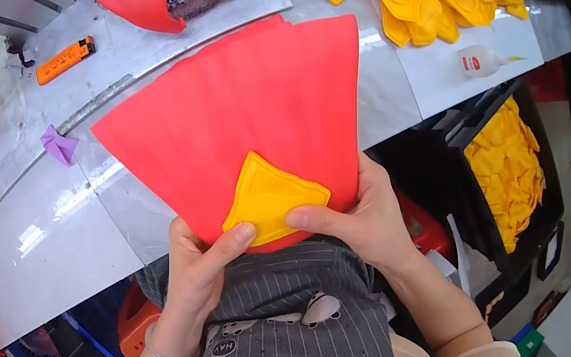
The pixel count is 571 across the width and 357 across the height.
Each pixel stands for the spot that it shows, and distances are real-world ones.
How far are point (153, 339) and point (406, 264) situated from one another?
26.4 centimetres

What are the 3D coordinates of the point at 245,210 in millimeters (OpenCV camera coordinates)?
(-30, 24, 205)

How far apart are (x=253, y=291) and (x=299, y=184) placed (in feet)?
0.596

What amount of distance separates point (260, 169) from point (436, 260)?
1.932 ft

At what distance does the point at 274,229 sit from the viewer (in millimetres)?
215

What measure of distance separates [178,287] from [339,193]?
160mm

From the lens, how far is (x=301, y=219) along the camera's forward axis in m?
0.202

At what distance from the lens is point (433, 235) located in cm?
70.5

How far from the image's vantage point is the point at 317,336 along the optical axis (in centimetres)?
21.5

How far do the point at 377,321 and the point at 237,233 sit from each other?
0.153m

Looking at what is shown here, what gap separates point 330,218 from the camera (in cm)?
20.3

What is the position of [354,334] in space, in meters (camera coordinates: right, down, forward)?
(0.062, 0.132, 0.209)

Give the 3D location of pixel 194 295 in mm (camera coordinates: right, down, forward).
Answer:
(-74, 95, 205)

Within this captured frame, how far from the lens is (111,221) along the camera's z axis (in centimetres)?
28.8

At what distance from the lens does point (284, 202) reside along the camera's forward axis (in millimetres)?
206

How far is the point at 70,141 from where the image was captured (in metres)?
0.255

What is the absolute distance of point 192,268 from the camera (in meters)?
0.202
